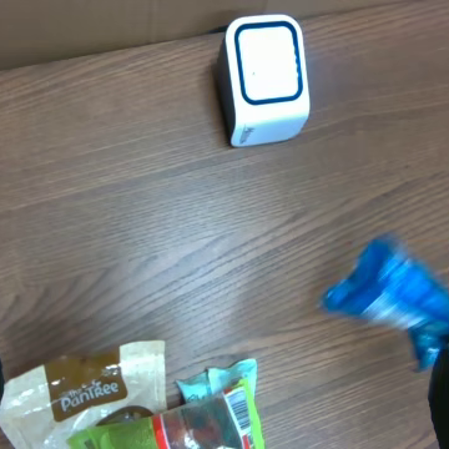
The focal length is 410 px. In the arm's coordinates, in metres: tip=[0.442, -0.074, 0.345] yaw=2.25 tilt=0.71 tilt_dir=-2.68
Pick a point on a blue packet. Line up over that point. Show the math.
Blue packet: pixel (389, 293)
Where the gripper would land: (146, 332)
Error right in the picture ≈ 0.163 m
Error up in the picture ≈ 0.032 m
Picture right, in the arm's axes = (cos(yaw), sin(yaw)) = (cos(2.25), sin(2.25)) = (-0.628, 0.778)
Picture up, in the arm's axes = (-sin(yaw), cos(yaw)) = (-0.778, -0.628)
Move = error right × picture right + error up × picture up = 0.163 × (-0.628, 0.778) + 0.032 × (-0.778, -0.628) = (-0.127, 0.107) m
Goal = tip + move = (0.442, -0.074) + (-0.127, 0.107) = (0.315, 0.033) m
Length of the move = √((-0.127)² + 0.107²) = 0.166 m
Lined up before moving (within 0.02 m)? 0.166 ≥ 0.02, so no
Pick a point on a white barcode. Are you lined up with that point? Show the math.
White barcode: pixel (237, 397)
Where the gripper would land: (146, 332)
Error right in the picture ≈ 0.085 m
Error up in the picture ≈ -0.058 m
Picture right, in the arm's axes = (cos(yaw), sin(yaw)) = (cos(2.25), sin(2.25)) = (-0.628, 0.778)
Picture up, in the arm's axes = (-sin(yaw), cos(yaw)) = (-0.778, -0.628)
Move = error right × picture right + error up × picture up = 0.085 × (-0.628, 0.778) + (-0.058) × (-0.778, -0.628) = (-0.008, 0.103) m
Goal = tip + move = (0.442, -0.074) + (-0.008, 0.103) = (0.434, 0.029) m
Length of the move = √((-0.008)² + 0.103²) = 0.103 m
Lined up (within 0.02 m)? 0.103 ≥ 0.02, so no
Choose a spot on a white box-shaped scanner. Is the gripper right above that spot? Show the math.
White box-shaped scanner: pixel (262, 79)
Where the gripper would land: (146, 332)
Error right in the picture ≈ 0.109 m
Error up in the picture ≈ 0.269 m
Picture right, in the arm's axes = (cos(yaw), sin(yaw)) = (cos(2.25), sin(2.25)) = (-0.628, 0.778)
Picture up, in the arm's axes = (-sin(yaw), cos(yaw)) = (-0.778, -0.628)
Move = error right × picture right + error up × picture up = 0.109 × (-0.628, 0.778) + 0.269 × (-0.778, -0.628) = (-0.278, -0.084) m
Goal = tip + move = (0.442, -0.074) + (-0.278, -0.084) = (0.164, -0.158) m
Length of the move = √((-0.278)² + (-0.084)²) = 0.290 m
Lined up (within 0.02 m)? 0.290 ≥ 0.02, so no
